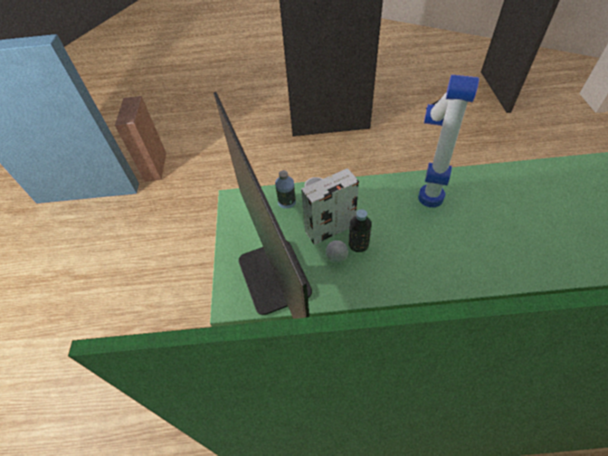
What's the camera's distance to the point at <460, 85>? No need to be exact.
=> 102 cm.
Can you tell how far the point at <304, 232> is from the camera? No need to be exact.
=> 127 cm.
Estimate the distance between the camera and the monitor at <256, 258>. No need to be exact.
=> 121 cm.
Estimate depth: the box at <329, 205>. No need to be exact.
=> 113 cm.
